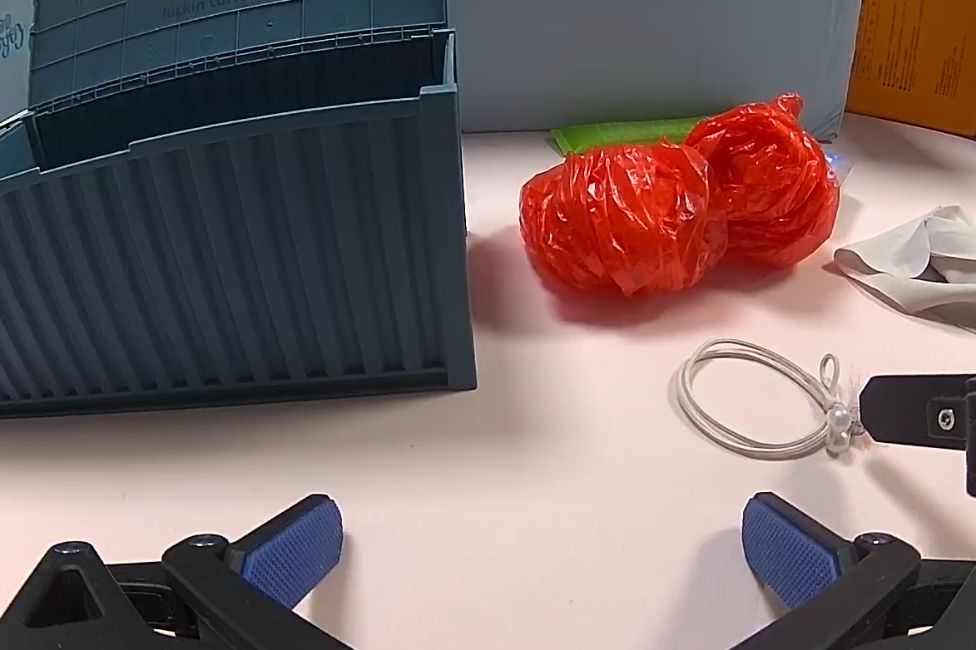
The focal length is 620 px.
Prompt: Give your best guess for how wide the red plastic bag at (x=624, y=217) is. [inches] Roughly is fine. Just the number.
Response: 3

Prompt: Could you work out the distance between the slate-blue ribbed plastic storage box at (x=221, y=205) and the red plastic bag at (x=624, y=217), in inches? Roughly is fine. Just the number.
Response: 5

